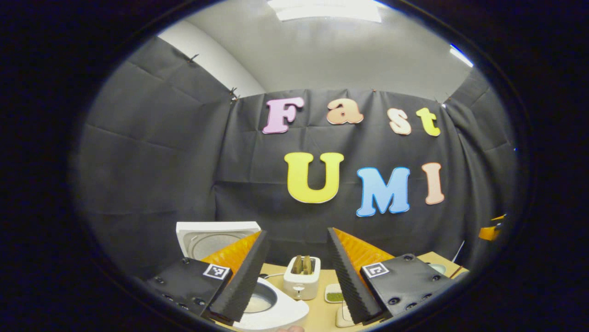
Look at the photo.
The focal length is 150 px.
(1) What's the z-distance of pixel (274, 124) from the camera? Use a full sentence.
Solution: In this image, the depth of pixel (274, 124) is roughly 101.0 centimetres.
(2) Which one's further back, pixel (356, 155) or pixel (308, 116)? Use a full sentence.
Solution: Between pixel (356, 155) and pixel (308, 116), the one lying at greater depth is pixel (308, 116).
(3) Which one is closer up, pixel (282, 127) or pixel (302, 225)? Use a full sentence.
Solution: Between pixel (302, 225) and pixel (282, 127), the nearer to the camera turns out to be pixel (302, 225).
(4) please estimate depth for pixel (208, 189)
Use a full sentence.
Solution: The camera sees pixel (208, 189) at a depth of 87.9 centimetres.
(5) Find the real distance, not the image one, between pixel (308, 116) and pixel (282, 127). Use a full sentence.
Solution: The estimated distance from pixel (282, 127) to pixel (308, 116) is 20.5 centimetres.
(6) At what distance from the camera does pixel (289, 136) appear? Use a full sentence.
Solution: The camera sees pixel (289, 136) at a depth of 96.4 centimetres.
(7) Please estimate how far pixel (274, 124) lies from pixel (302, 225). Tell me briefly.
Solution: Straight-line distance, pixel (274, 124) to pixel (302, 225): 79.6 centimetres.
